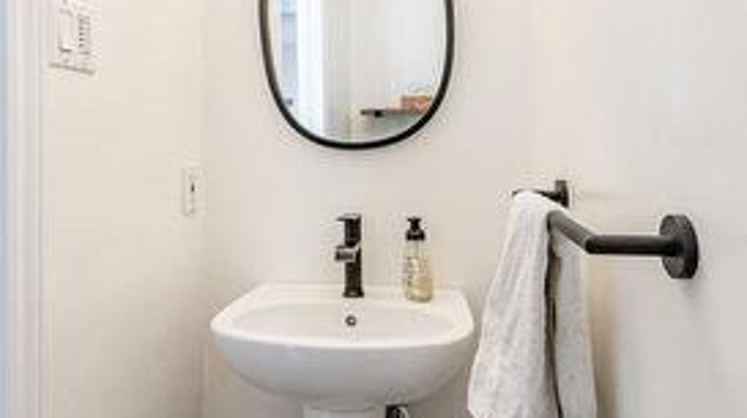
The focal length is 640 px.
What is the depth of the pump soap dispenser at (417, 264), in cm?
140.3
